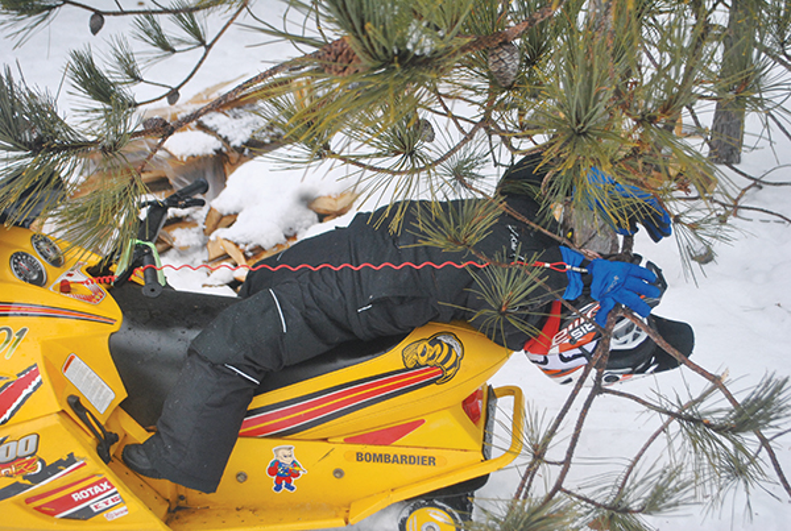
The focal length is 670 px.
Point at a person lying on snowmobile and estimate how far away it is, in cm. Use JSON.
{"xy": [356, 312], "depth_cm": 134.0}
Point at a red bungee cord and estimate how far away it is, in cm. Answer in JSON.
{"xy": [328, 265], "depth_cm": 136.7}
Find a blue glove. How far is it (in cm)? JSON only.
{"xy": [611, 283], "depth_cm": 125.1}
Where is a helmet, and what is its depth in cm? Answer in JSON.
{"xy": [624, 352], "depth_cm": 138.7}
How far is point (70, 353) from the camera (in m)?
1.372
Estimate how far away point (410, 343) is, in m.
1.405
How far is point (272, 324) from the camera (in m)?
1.320
